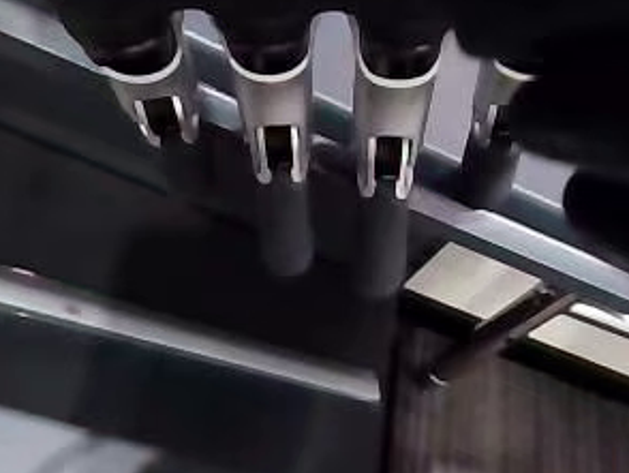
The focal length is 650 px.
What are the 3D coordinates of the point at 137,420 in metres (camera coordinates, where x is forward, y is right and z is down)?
(0.469, -0.130, 0.136)

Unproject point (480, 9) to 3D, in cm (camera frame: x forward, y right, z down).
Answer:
(6.8, 1.6, -2.1)

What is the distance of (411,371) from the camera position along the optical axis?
2.425 feet

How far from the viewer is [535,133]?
73mm

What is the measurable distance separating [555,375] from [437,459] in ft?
0.72

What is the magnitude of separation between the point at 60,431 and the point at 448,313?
1.497 feet

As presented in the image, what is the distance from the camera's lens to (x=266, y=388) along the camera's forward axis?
514 millimetres

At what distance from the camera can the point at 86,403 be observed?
465 mm

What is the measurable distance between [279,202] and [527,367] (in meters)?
0.71

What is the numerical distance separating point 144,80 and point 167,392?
401 mm

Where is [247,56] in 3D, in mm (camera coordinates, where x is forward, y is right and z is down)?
(126, -12, -31)

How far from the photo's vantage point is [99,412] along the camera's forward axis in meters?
0.46

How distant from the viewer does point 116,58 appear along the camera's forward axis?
0.378 feet

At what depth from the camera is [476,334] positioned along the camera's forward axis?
2.235 ft

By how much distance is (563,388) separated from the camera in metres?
0.80

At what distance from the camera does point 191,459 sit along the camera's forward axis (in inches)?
18.31

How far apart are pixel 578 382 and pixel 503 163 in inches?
29.26

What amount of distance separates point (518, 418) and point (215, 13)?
75.0cm
